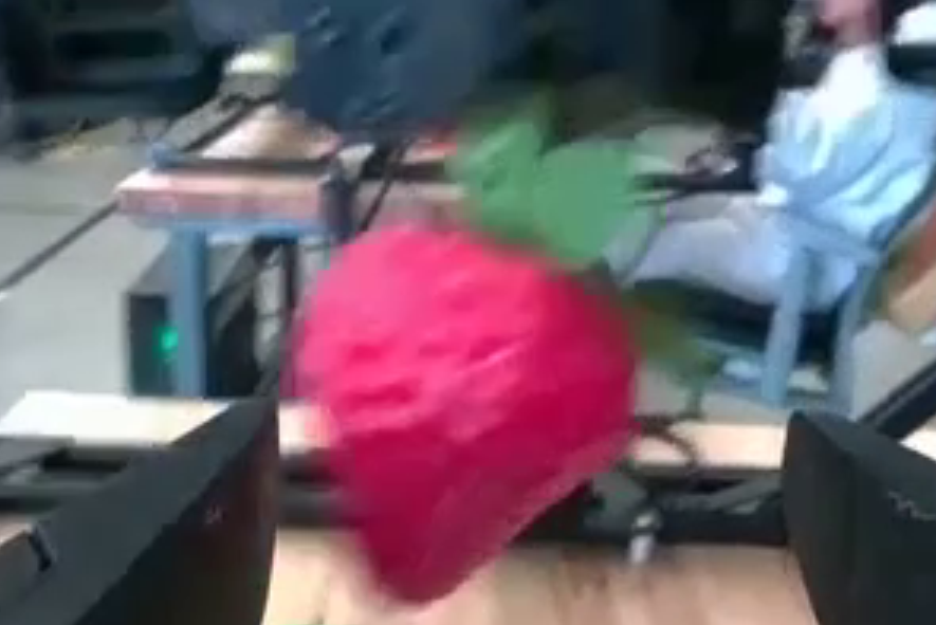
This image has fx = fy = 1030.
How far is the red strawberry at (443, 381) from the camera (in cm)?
9.2
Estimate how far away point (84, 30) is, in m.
0.173
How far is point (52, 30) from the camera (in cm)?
17.3
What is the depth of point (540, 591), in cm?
59.4
